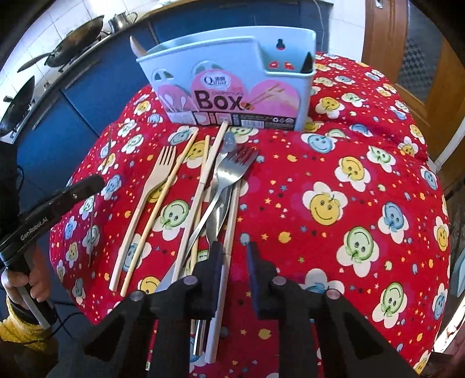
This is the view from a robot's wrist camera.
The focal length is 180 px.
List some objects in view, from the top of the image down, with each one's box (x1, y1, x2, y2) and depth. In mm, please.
- light blue chopsticks box: [137, 26, 316, 131], 130 mm
- metal knife: [155, 132, 237, 292], 174 mm
- wooden chopstick: [190, 135, 210, 274], 134 mm
- metal knife: [194, 135, 237, 356], 138 mm
- wooden fork: [109, 146, 176, 291], 184 mm
- metal fork: [187, 146, 258, 251], 149 mm
- metal fork: [155, 146, 258, 292], 126 mm
- wooden chopstick: [205, 180, 242, 364], 99 mm

